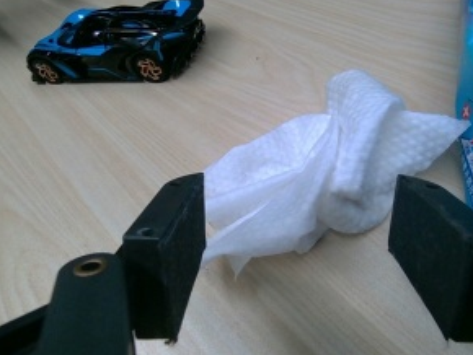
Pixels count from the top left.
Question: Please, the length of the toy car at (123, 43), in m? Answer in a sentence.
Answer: The length of the toy car at (123, 43) is about 0.131 m.

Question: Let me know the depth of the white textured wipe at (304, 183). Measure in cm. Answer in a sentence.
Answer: The white textured wipe at (304, 183) has a depth from the camera of 10.7 cm.

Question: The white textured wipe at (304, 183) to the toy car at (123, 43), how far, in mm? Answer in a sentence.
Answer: The Euclidean distance from the white textured wipe at (304, 183) to the toy car at (123, 43) measures 188 mm.

